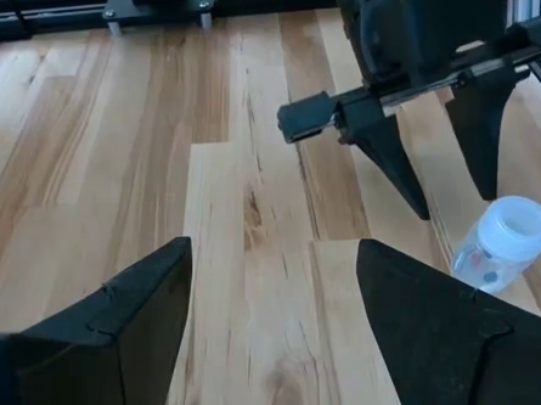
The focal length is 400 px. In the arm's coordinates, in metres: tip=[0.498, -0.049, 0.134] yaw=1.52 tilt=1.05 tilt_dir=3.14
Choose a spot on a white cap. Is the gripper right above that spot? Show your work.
White cap: at (516, 228)
Spot straight below the gripper: (289, 390)
Gap right in the image ≈ 0.125 m
Gap up in the image ≈ 0.062 m
Image right, in the arm's axes = (cos(yaw), sin(yaw)) = (cos(1.52), sin(1.52)) = (0.051, 0.999)
Image up, in the arm's axes = (-sin(yaw), cos(yaw)) = (-0.999, 0.051)
Move = gap right · image right + gap up · image up = 0.125 · (0.051, 0.999) + 0.062 · (-0.999, 0.051) = (-0.056, 0.128) m
Goal = tip + move = (0.498, -0.049) + (-0.056, 0.128) = (0.442, 0.079) m
Length of the move = √((-0.056)² + 0.128²) = 0.140 m
Lined up (within 0.02 m)? 0.140 ≥ 0.02, so no
